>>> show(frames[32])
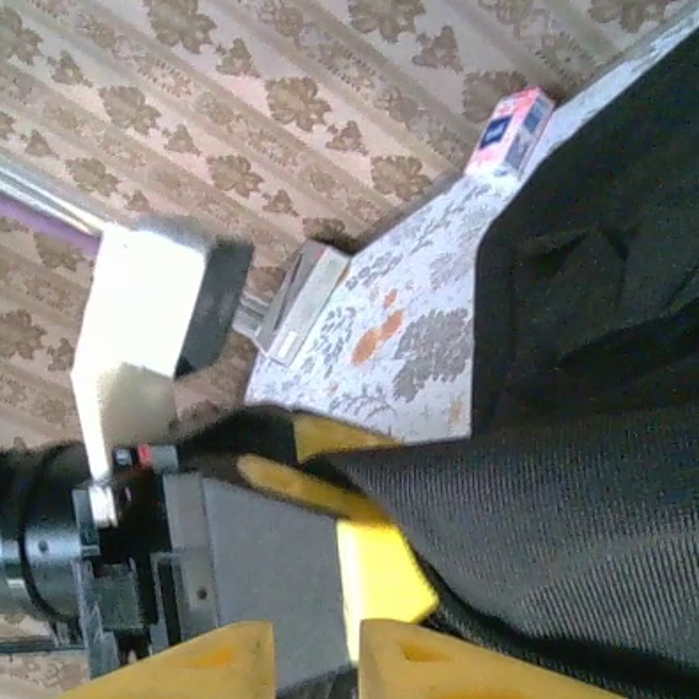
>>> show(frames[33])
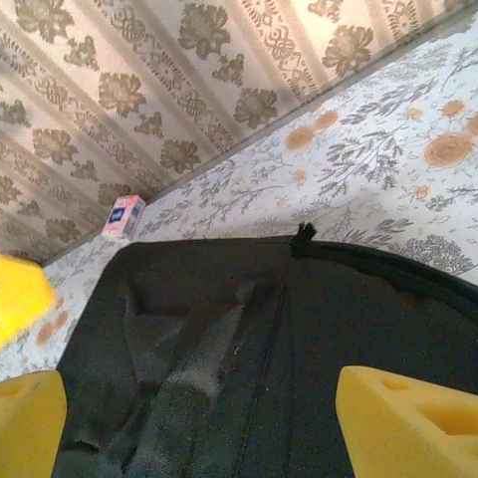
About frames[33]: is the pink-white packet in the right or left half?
left

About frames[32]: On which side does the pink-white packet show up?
right

